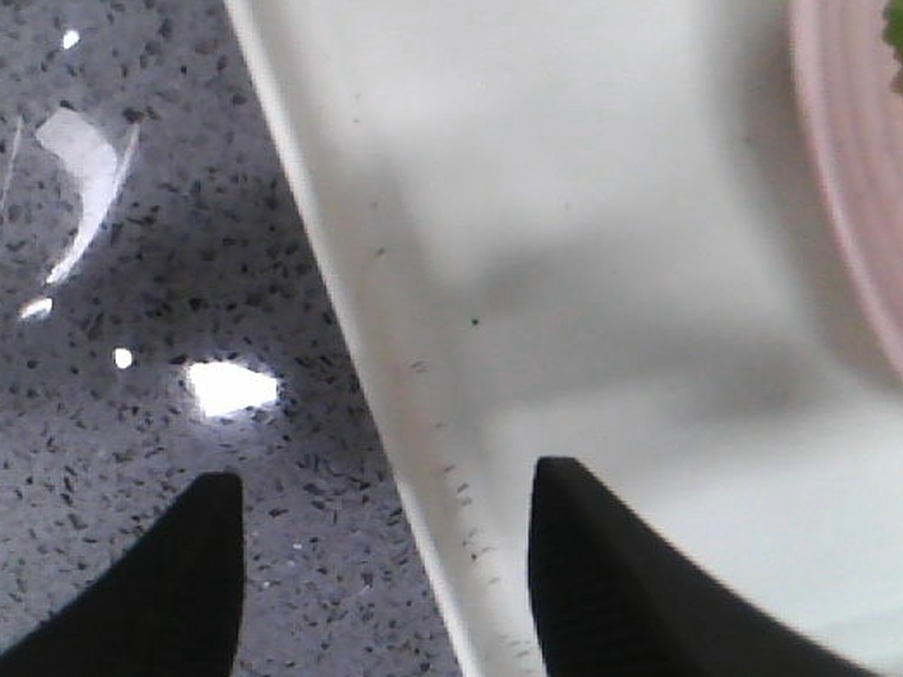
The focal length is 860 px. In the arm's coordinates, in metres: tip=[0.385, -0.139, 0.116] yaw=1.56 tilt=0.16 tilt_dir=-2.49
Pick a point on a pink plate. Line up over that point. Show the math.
Pink plate: at (888, 183)
Going straight down, the gripper lands at: (393, 440)
Gap right in the picture ~ 0.075 m
Gap up in the picture ~ 0.046 m
Picture right, in the arm's axes = (cos(yaw), sin(yaw)) = (cos(1.56), sin(1.56)) = (0.011, 1.000)
Picture up, in the arm's axes = (-sin(yaw), cos(yaw)) = (-1.000, 0.011)
Move = gap right * picture right + gap up * picture up = 0.075 * (0.011, 1.000) + 0.046 * (-1.000, 0.011) = (-0.045, 0.076) m
New position = tip + move = (0.385, -0.139) + (-0.045, 0.076) = (0.340, -0.063) m
Distance to move = sqrt((-0.045)**2 + 0.076**2) = 0.088 m
Lined up before moving (within 0.02 m)? 0.088 >= 0.02, so no
